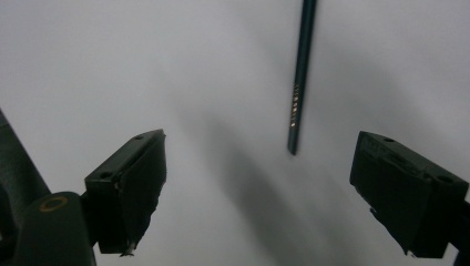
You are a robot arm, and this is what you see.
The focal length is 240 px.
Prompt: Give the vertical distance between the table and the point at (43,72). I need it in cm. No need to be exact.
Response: 0 centimeters

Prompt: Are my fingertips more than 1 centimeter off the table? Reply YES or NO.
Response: YES

